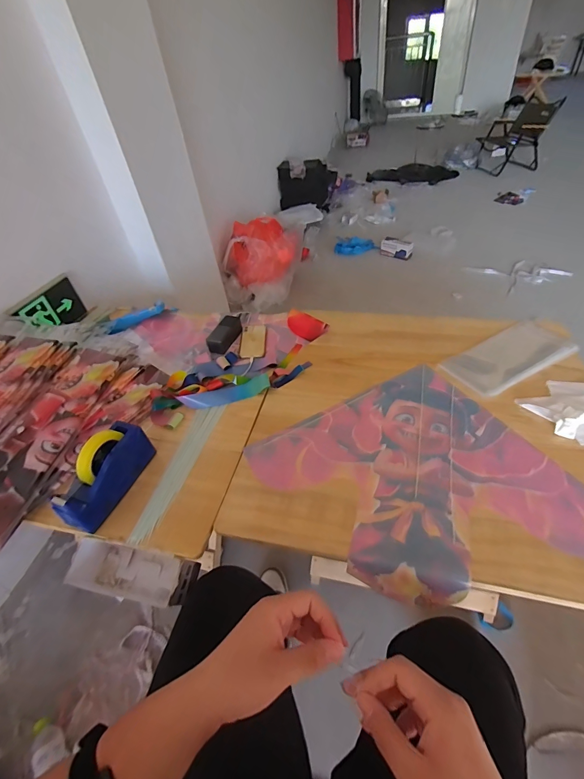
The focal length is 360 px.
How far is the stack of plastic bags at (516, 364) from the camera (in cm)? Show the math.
Edge pixels: (439, 367), (577, 347)
True size ~ 36.7 cm
Apparent size = sqrt((577 - 439)**2 + (367 - 347)**2) = 139 px
Distance from the camera = focal length * true size / apparent size = 360 * 36.7 / 139 = 95.1 cm
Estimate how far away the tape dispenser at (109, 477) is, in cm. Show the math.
Edge pixels: (138, 426), (65, 523)
True size ~ 25.2 cm
Apparent size = sqrt((138 - 65)**2 + (523 - 426)**2) = 121 px
Distance from the camera = focal length * true size / apparent size = 360 * 25.2 / 121 = 75.0 cm
